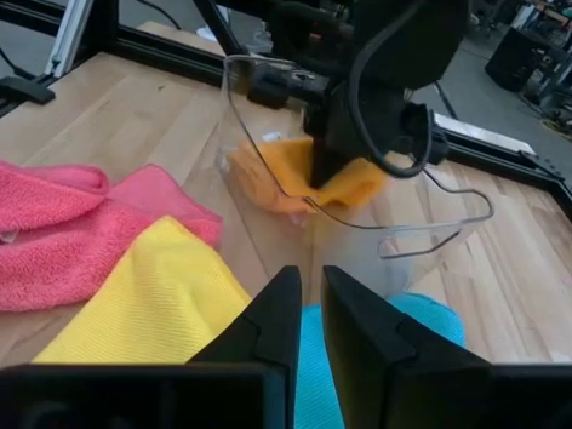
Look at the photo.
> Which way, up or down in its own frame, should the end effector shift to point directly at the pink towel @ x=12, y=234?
down
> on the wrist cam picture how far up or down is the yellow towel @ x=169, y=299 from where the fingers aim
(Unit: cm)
down: 7.5
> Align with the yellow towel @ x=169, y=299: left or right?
left
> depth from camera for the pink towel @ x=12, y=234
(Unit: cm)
27.1
